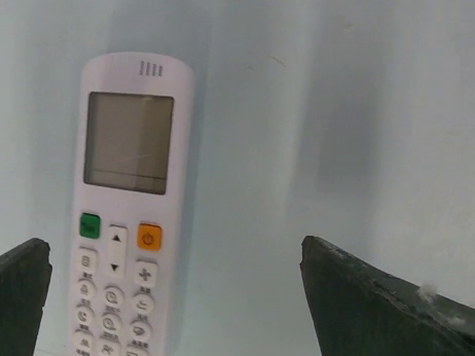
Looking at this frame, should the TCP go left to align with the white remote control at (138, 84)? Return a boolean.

true

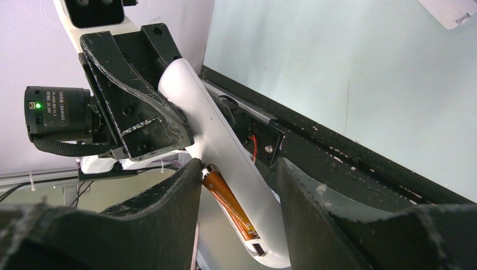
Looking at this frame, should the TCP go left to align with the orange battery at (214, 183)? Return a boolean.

true

